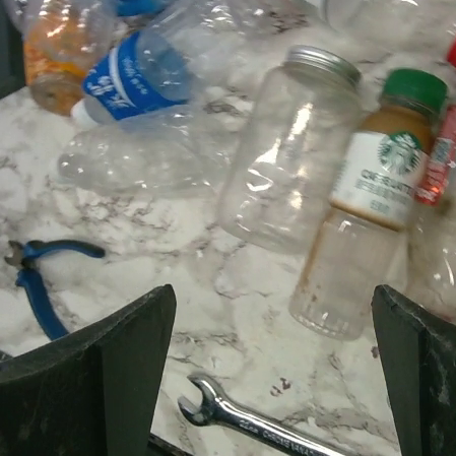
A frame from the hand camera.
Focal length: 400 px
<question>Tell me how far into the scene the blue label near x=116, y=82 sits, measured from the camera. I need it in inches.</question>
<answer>The blue label near x=116, y=82 sits about 12.8 inches away.</answer>
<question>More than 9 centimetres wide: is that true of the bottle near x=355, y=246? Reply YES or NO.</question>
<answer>NO.</answer>
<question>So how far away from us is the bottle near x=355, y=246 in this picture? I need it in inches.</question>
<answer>Around 9.5 inches.</answer>
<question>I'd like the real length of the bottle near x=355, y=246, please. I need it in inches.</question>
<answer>My estimate is 6.7 inches.</answer>
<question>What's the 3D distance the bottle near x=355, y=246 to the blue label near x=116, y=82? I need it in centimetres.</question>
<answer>That's roughly 24.2 centimetres.</answer>
